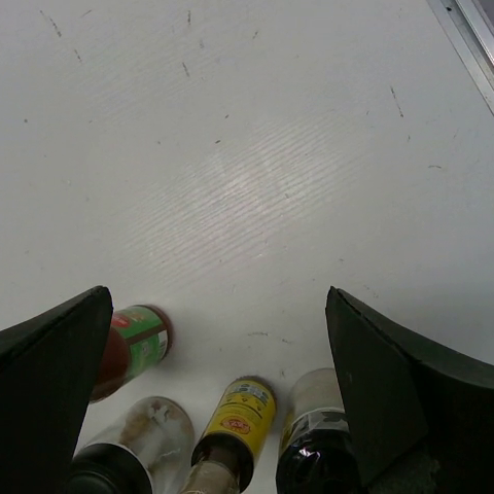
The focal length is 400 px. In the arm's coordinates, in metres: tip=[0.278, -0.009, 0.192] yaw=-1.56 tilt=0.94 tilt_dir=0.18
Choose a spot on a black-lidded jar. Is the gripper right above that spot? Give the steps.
Black-lidded jar: pixel (315, 453)
Going straight down, the gripper lands at: (276, 282)
Error right in the picture ≈ 0.034 m
Error up in the picture ≈ -0.085 m
Picture right, in the arm's axes = (cos(yaw), sin(yaw)) = (cos(-1.56), sin(-1.56)) = (0.011, -1.000)
Picture up, in the arm's axes = (-sin(yaw), cos(yaw)) = (1.000, 0.011)
Move = error right × picture right + error up × picture up = 0.034 × (0.011, -1.000) + (-0.085) × (1.000, 0.011) = (-0.085, -0.035) m
Target = tip + move = (0.278, -0.009) + (-0.085, -0.035) = (0.193, -0.044) m
Distance to move = √((-0.085)² + (-0.035)²) = 0.092 m
Lined up (within 0.02 m)? 0.092 ≥ 0.02, so no
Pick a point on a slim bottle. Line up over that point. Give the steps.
Slim bottle: pixel (228, 448)
Going straight down, the gripper lands at: (276, 282)
Error right in the picture ≈ -0.013 m
Error up in the picture ≈ -0.089 m
Picture right, in the arm's axes = (cos(yaw), sin(yaw)) = (cos(-1.56), sin(-1.56)) = (0.011, -1.000)
Picture up, in the arm's axes = (-sin(yaw), cos(yaw)) = (1.000, 0.011)
Move = error right × picture right + error up × picture up = -0.013 × (0.011, -1.000) + (-0.089) × (1.000, 0.011) = (-0.089, 0.012) m
Target = tip + move = (0.278, -0.009) + (-0.089, 0.012) = (0.189, 0.003) m
Distance to move = √((-0.089)² + 0.012²) = 0.090 m
Lined up already (within 0.02 m)? 0.090 ≥ 0.02, so no
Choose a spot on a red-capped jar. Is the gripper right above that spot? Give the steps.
Red-capped jar: pixel (139, 340)
Going straight down, the gripper lands at: (276, 282)
Error right in the picture ≈ -0.087 m
Error up in the picture ≈ -0.040 m
Picture right, in the arm's axes = (cos(yaw), sin(yaw)) = (cos(-1.56), sin(-1.56)) = (0.011, -1.000)
Picture up, in the arm's axes = (-sin(yaw), cos(yaw)) = (1.000, 0.011)
Move = error right × picture right + error up × picture up = -0.087 × (0.011, -1.000) + (-0.040) × (1.000, 0.011) = (-0.041, 0.087) m
Target = tip + move = (0.278, -0.009) + (-0.041, 0.087) = (0.237, 0.078) m
Distance to move = √((-0.041)² + 0.087²) = 0.096 m
Lined up (within 0.02 m)? 0.096 ≥ 0.02, so no
